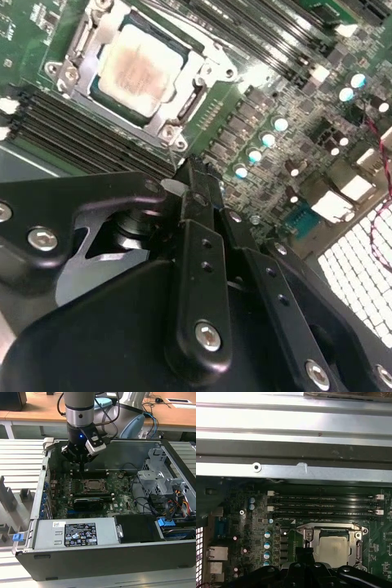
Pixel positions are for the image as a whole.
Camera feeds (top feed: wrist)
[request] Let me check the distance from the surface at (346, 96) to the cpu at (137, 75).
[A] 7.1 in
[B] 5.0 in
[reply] B
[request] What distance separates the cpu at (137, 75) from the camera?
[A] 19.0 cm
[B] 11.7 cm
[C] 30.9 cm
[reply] A
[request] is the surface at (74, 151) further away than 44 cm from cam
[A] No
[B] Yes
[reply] A
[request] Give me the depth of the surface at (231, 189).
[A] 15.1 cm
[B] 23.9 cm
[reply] B
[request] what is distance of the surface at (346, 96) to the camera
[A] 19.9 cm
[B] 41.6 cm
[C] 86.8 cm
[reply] A
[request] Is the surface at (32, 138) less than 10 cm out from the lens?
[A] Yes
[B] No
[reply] B
